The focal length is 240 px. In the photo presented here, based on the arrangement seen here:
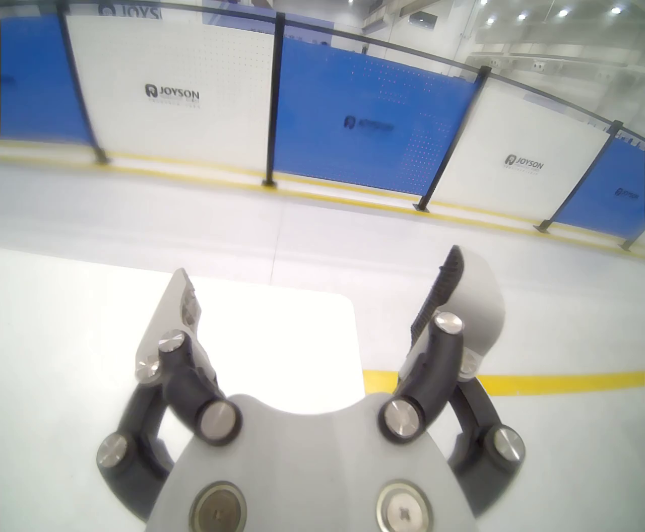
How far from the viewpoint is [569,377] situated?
3.884 feet

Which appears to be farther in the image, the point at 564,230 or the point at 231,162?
the point at 564,230

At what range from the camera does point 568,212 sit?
2.407m

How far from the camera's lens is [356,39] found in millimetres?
1526

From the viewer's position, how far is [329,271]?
143.2 cm

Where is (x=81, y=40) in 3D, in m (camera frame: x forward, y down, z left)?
(1.420, -1.432, 1.578)

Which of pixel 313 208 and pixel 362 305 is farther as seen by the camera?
pixel 313 208

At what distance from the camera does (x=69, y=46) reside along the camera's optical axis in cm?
143.1

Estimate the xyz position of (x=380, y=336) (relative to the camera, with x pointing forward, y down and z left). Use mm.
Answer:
(1168, 404, -304)

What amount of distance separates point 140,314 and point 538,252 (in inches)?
109.70

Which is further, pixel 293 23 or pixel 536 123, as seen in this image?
pixel 536 123

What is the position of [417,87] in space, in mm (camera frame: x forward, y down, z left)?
(1698, -1208, -728)

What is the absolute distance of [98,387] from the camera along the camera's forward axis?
30.0cm

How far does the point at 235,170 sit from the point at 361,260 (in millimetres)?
1342

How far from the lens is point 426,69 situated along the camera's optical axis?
1637 millimetres

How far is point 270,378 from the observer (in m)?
0.352

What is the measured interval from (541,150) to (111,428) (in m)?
3.044

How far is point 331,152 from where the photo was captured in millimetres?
1981

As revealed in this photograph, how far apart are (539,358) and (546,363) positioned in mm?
38

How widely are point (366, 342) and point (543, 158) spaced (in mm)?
2401

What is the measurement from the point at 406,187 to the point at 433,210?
0.341 m

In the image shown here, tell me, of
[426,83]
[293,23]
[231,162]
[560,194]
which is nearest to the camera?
[293,23]

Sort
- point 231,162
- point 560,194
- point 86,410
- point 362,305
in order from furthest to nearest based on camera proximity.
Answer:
point 560,194
point 231,162
point 362,305
point 86,410
